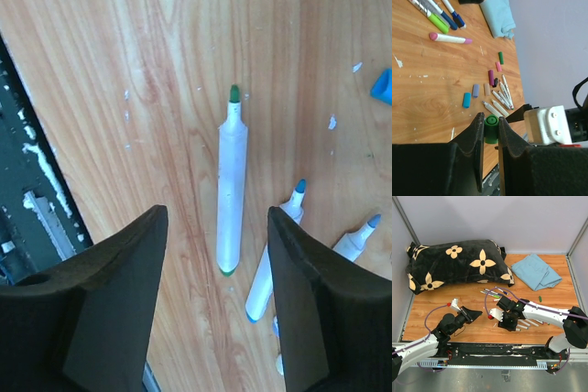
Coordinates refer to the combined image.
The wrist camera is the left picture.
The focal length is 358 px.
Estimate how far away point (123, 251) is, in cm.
9.5
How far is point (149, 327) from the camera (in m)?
0.118
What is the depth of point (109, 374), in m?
0.081
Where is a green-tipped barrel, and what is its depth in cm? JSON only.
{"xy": [231, 185], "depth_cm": 17.4}
